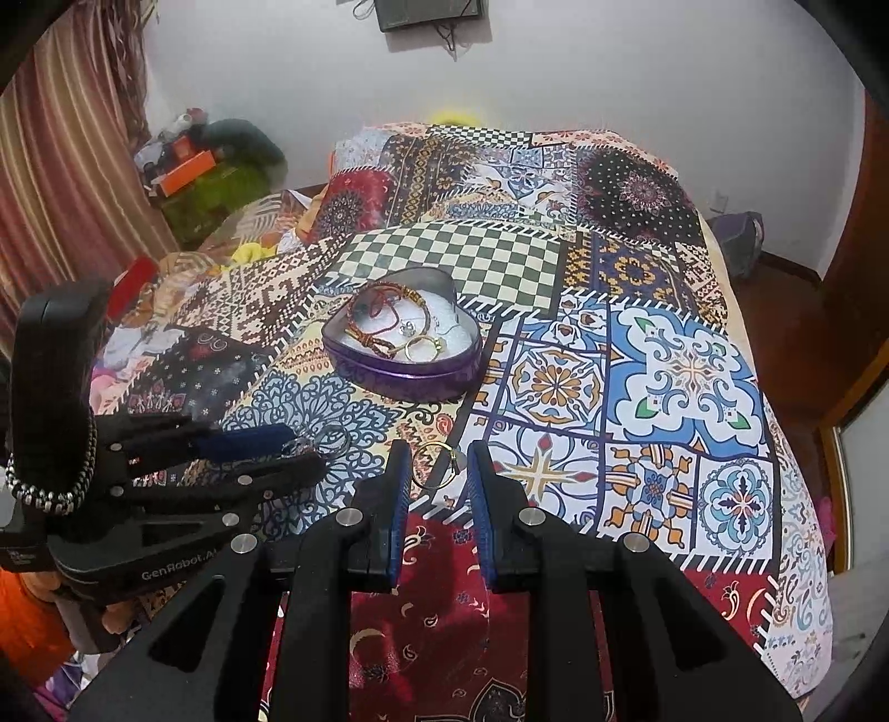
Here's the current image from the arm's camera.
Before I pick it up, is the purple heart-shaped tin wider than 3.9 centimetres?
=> yes
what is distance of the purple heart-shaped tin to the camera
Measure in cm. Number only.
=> 19.7
